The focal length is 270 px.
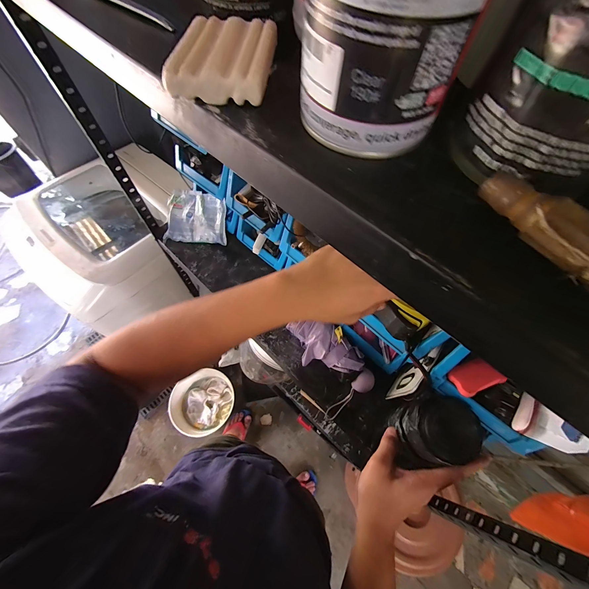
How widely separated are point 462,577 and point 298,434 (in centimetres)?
87.3

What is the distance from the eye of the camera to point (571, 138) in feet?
0.277

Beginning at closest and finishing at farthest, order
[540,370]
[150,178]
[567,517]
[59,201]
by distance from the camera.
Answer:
[540,370], [567,517], [59,201], [150,178]

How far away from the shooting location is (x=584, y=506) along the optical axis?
437mm

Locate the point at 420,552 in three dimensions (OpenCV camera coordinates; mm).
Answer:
(439, 900, 929)

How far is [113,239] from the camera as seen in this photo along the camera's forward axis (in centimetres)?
80.9

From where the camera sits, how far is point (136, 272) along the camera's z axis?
0.775 m

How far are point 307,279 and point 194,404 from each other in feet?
3.948

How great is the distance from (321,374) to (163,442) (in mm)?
1263

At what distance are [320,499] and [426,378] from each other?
1198mm

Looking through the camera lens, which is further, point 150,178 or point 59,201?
point 150,178

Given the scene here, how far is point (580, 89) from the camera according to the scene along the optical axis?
0.077 metres

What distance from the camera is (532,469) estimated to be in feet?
2.558

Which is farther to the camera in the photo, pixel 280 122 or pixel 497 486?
pixel 497 486

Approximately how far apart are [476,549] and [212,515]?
1567mm

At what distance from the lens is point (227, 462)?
16.50 inches

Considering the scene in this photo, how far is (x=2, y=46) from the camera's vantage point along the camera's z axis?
2.306 ft

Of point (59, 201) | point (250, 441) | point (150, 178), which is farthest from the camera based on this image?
point (250, 441)

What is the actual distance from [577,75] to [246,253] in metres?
0.561

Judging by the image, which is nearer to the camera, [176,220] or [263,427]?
[176,220]

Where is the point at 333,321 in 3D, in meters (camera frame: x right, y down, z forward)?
(0.043, 0.030, 0.297)

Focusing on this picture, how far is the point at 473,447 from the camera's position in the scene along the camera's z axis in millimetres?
319

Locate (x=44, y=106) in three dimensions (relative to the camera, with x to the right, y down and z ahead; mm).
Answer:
(-789, -593, 841)
